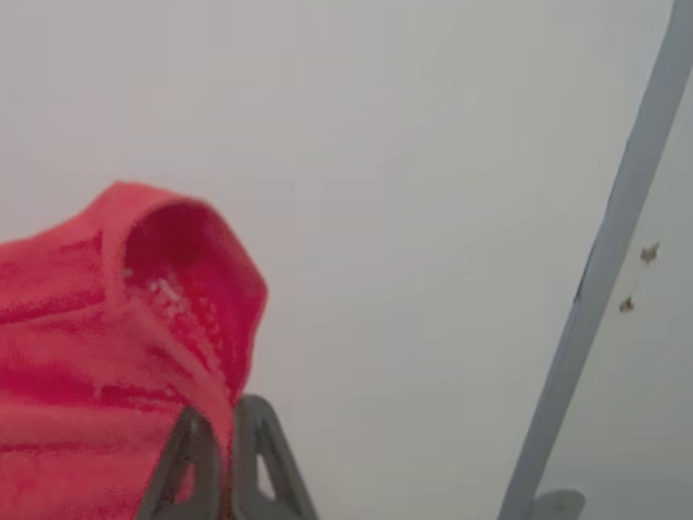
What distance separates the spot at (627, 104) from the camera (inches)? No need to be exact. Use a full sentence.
From the lens, the spot at (627, 104) is about 14 in away.
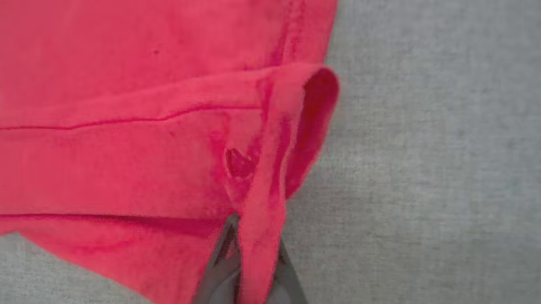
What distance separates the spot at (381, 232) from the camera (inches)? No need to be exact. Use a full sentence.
From the lens, the spot at (381, 232) is about 4 in away.
